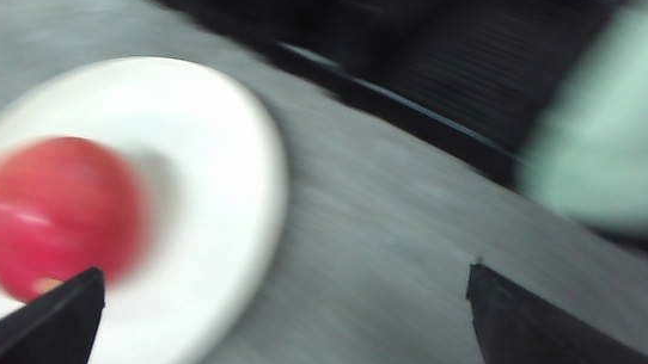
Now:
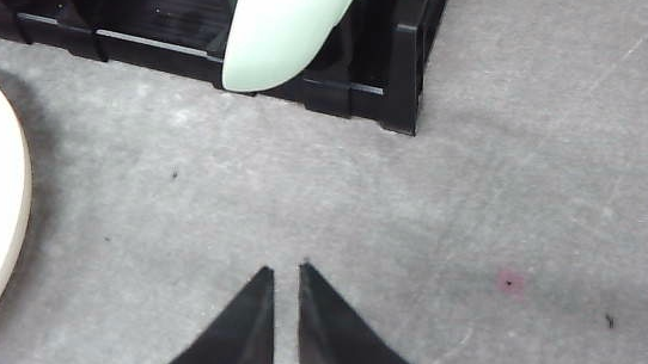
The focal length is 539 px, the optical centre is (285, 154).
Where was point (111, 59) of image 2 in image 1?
[363, 108]
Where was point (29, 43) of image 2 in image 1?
[283, 71]
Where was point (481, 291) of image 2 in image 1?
out of view
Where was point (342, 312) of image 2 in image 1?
on the gripper
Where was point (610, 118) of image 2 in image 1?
out of view
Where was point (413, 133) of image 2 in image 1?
out of view
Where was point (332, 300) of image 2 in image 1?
on the gripper
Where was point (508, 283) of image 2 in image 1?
out of view
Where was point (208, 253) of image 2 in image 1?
[439, 355]
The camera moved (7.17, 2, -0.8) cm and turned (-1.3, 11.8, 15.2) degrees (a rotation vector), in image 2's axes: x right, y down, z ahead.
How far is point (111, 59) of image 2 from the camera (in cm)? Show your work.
Match in image 1: (363, 108)
Lens distortion: small
Without the rotation = (363, 108) rotated by (1.3, -11.8, -15.2) degrees = (236, 92)
Parallax in x = 236 - 111 = 125 px
Pixels from centre = 236 - 285 = -49 px
Depth = (focal length * move right - pixels from centre * move ahead) / parallax = (539 * 7.17 - (-49) * (-0.8)) / 125 = (3864.63 - 39.2) / 125 = 3825.43 / 125 = 30.6 cm
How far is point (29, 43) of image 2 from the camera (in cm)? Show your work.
Match in image 1: (283, 71)
Lens distortion: small
Without the rotation = (283, 71) rotated by (1.3, -11.8, -15.2) degrees = (147, 75)
Parallax in x = 147 - 29 = 118 px
Pixels from centre = 147 - 285 = -138 px
Depth = (focal length * move right - pixels from centre * move ahead) / parallax = (539 * 7.17 - (-138) * (-0.8)) / 118 = (3864.63 - 110.4) / 118 = 3754.23 / 118 = 31.8 cm
